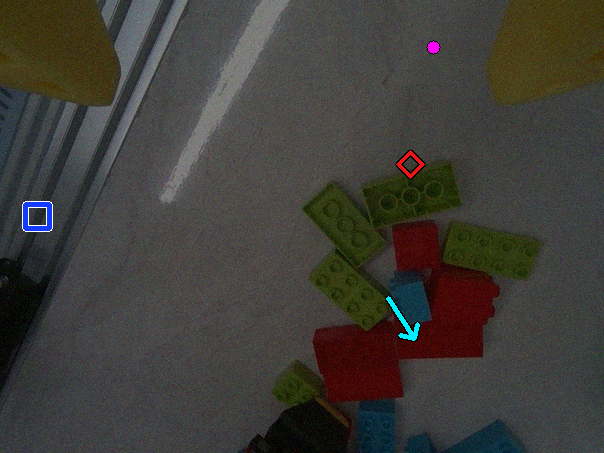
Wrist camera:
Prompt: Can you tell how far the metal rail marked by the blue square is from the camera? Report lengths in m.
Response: 0.343 m, roughly.

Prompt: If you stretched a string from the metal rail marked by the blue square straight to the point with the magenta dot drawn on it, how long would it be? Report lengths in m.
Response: They're about 0.368 m apart.

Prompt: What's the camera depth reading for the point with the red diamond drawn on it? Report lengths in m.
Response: About 0.272 m.

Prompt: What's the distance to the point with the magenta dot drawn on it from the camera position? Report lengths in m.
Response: 0.249 m.

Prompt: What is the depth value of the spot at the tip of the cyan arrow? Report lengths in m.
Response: Roughly 0.285 m.

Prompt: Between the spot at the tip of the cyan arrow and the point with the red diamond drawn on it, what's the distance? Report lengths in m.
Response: About 0.132 m apart.

